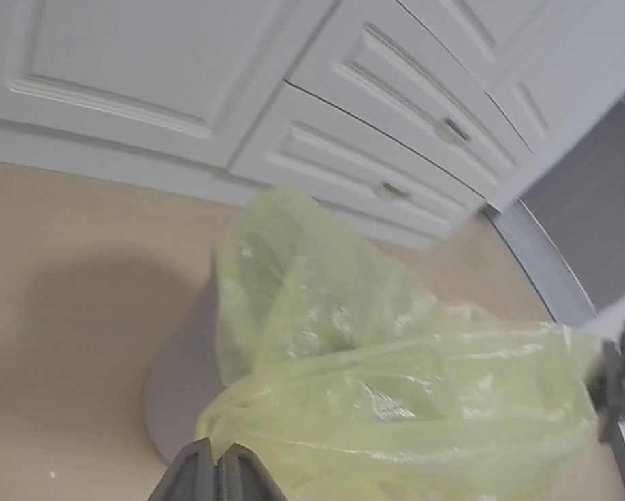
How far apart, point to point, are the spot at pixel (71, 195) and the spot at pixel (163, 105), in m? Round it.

approximately 0.19 m

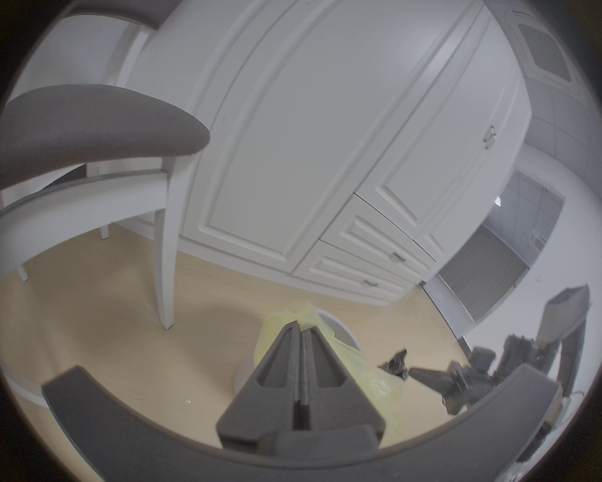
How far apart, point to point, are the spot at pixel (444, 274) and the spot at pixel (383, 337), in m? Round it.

approximately 5.84 m

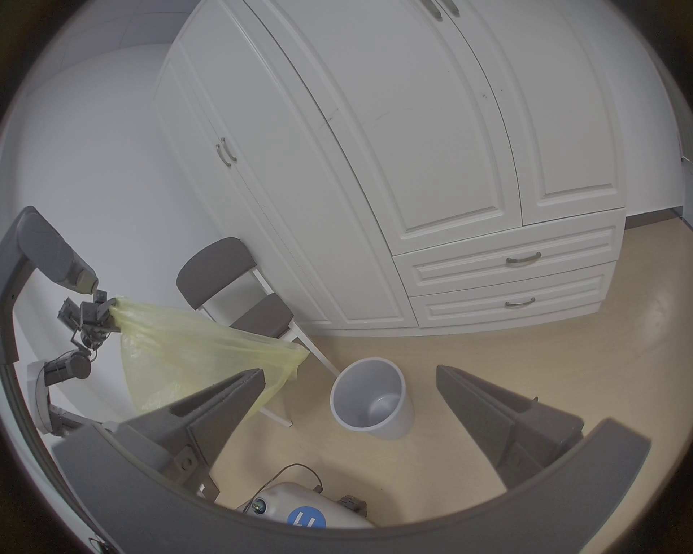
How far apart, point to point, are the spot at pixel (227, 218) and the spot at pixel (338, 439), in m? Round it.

approximately 1.06 m

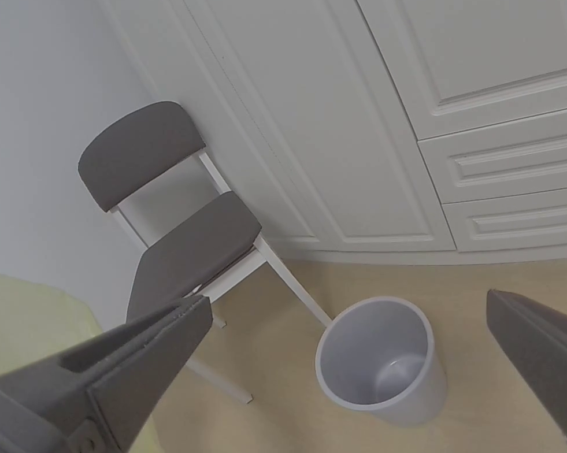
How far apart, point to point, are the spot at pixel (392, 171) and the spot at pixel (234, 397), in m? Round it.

approximately 0.82 m

